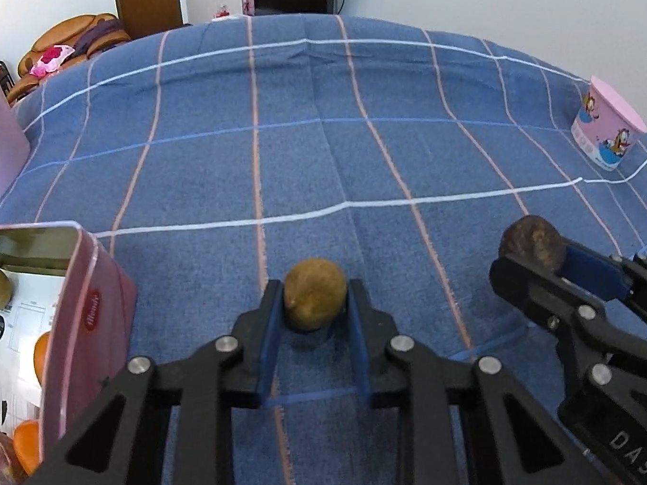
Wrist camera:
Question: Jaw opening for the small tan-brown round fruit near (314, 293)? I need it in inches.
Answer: It's about 0.9 inches across.

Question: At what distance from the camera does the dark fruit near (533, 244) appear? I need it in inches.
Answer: That's 3.8 inches.

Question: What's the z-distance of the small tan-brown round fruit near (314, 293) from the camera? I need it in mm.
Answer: 105 millimeters, roughly.

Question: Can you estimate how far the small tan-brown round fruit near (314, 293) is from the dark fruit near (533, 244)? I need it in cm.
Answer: 9.4 centimeters or so.

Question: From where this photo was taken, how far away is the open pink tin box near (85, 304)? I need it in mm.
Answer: Looks like 81 millimeters.

